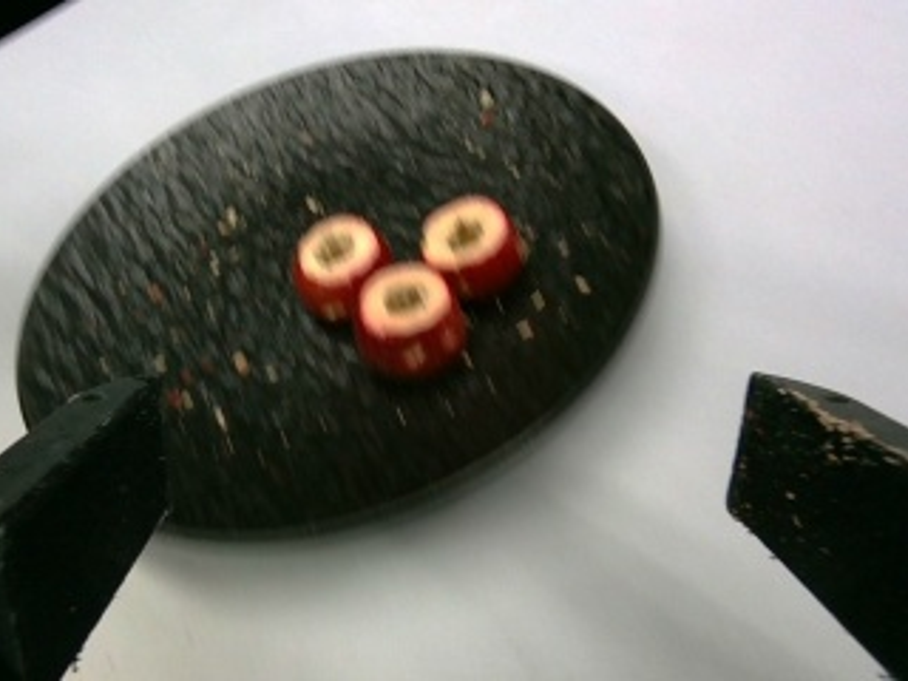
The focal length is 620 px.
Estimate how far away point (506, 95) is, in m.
0.225
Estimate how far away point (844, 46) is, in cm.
22.6
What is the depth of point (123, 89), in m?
0.353
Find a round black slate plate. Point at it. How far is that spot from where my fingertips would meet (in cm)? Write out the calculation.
Where the fingertips would meet: pixel (442, 376), depth ≈ 11.2 cm
Round black slate plate: pixel (307, 444), depth ≈ 16.4 cm
Forward = object depth − fingertip depth = 16.4 − 11.2 = 5.2 cm
Right of the fingertips ≈ -3.1 cm
Down from the fingertips ≈ 2.1 cm
Straight-line distance = √(forward² + right² + down²) = √(5.2² + (-3.1)² + 2.1²) = 6.4 cm
